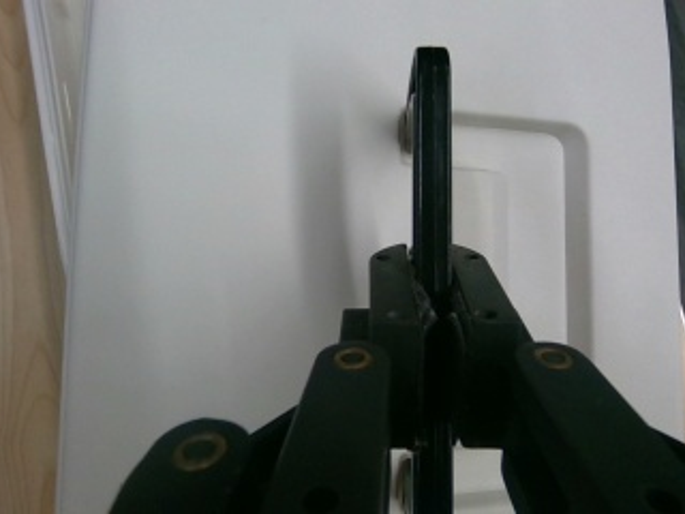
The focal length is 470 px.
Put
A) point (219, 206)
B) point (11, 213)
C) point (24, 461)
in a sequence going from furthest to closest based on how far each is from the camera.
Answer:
1. point (11, 213)
2. point (24, 461)
3. point (219, 206)

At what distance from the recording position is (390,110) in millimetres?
169

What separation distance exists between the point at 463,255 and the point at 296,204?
0.07m

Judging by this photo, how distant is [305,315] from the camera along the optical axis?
160mm

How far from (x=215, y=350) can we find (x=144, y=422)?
0.091 feet

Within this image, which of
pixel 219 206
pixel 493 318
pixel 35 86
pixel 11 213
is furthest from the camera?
pixel 35 86

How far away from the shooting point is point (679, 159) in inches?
48.16

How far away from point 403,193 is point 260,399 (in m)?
0.09

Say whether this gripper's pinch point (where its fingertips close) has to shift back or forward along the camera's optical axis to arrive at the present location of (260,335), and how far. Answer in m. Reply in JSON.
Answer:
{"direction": "forward", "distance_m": 0.043}

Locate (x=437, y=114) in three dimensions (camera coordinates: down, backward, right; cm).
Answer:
(-3.0, -9.7, 2.0)

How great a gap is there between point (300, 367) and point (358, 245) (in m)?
0.05

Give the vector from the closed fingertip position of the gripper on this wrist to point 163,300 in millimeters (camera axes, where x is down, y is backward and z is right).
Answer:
(5, -34, -72)

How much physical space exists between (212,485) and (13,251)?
30.6cm

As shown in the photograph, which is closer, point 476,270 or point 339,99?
point 476,270

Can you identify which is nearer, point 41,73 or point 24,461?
point 24,461

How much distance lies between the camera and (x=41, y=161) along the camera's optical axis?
1.023ft

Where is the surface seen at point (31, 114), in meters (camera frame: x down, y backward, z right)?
(-0.092, -0.317, -0.200)

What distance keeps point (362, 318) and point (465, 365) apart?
2.6cm

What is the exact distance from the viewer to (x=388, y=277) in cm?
9.8

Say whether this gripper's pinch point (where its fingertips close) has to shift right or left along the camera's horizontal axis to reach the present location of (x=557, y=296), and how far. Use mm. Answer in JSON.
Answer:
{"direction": "right", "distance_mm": 68}

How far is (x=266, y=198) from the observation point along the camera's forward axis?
15.9 cm

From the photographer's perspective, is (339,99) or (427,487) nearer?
(427,487)

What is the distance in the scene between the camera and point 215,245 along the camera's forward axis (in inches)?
5.96

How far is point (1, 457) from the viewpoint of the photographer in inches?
10.75

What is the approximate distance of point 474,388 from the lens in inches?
3.08

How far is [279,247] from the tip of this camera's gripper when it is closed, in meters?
0.06

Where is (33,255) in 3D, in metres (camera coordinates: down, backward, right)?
(-0.001, -0.299, -0.187)
